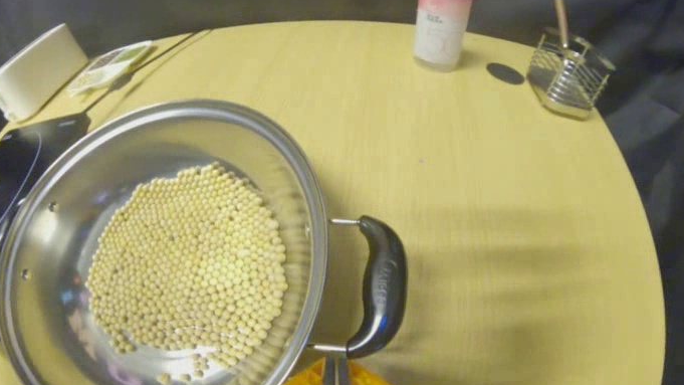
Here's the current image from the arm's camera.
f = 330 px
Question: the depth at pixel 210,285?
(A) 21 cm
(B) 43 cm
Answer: (A) 21 cm

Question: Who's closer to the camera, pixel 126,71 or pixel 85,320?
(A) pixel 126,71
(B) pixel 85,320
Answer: (B) pixel 85,320

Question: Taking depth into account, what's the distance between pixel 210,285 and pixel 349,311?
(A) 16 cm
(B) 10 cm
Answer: (B) 10 cm

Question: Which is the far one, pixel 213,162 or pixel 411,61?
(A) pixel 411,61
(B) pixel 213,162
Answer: (A) pixel 411,61

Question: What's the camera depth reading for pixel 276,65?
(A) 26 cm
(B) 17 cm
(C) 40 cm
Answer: (C) 40 cm

